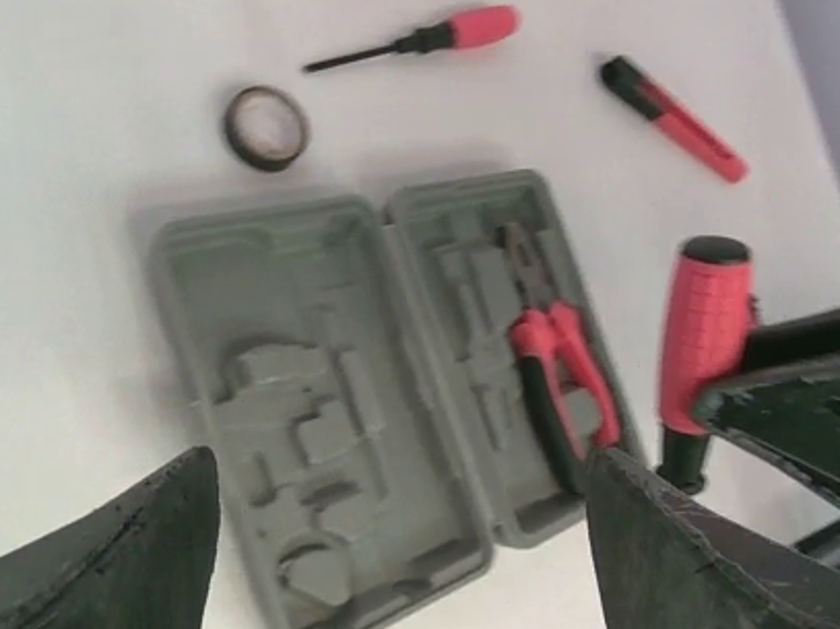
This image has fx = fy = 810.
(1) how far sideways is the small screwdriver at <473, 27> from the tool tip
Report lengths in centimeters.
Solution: right by 4.2
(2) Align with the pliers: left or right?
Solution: right
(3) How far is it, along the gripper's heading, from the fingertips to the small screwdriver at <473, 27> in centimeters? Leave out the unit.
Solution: 39.2
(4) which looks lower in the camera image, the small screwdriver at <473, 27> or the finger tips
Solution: the finger tips
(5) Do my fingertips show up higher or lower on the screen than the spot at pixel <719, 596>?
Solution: higher
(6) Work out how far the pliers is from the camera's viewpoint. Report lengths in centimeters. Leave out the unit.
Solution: 45.6
